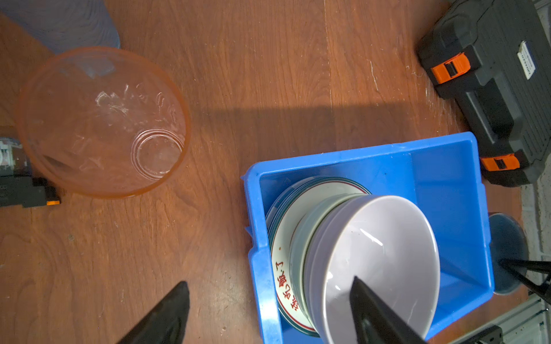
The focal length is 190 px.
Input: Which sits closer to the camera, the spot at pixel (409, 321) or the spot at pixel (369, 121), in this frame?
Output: the spot at pixel (409, 321)
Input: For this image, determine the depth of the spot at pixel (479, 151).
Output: 16.8 inches
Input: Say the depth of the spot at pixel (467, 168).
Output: 12.0 inches
